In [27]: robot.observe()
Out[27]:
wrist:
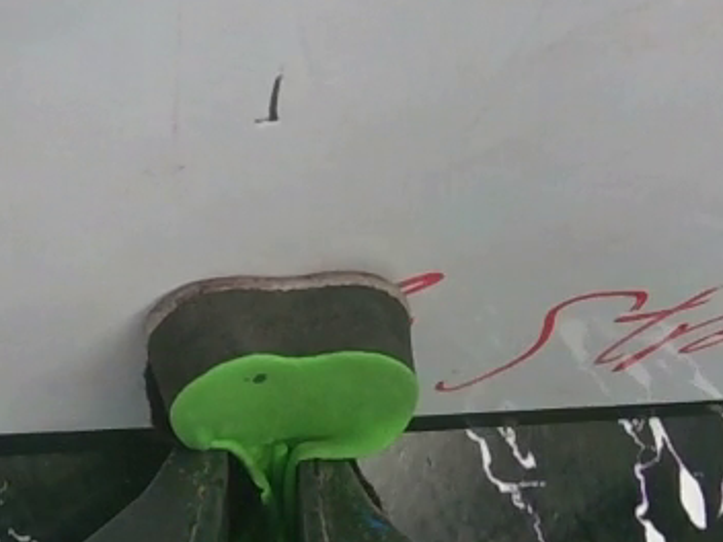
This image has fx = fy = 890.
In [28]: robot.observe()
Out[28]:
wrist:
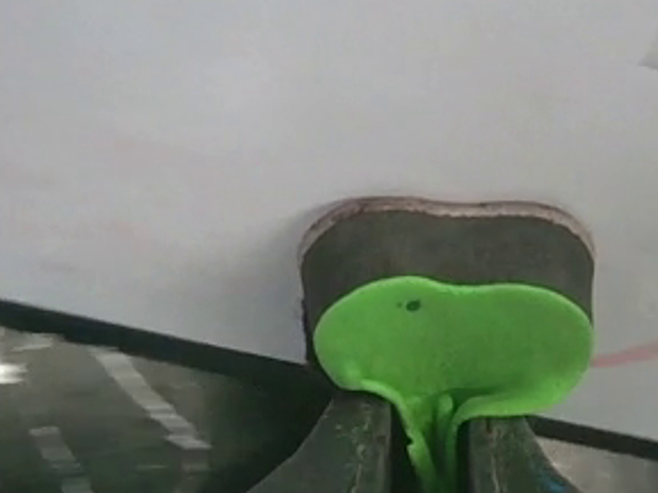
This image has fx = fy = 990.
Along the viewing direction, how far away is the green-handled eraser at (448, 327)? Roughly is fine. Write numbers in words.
twelve centimetres
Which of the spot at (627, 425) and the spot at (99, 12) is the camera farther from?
the spot at (627, 425)
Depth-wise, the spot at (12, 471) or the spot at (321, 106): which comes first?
the spot at (321, 106)
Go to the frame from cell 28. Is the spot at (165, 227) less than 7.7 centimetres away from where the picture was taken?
no
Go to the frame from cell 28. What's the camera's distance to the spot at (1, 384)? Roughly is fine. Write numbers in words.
fifteen centimetres
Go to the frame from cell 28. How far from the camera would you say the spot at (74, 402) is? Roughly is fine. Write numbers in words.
sixteen centimetres
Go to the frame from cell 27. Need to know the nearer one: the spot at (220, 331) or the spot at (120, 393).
the spot at (220, 331)
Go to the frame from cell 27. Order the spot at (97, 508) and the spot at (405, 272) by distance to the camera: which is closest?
the spot at (405, 272)
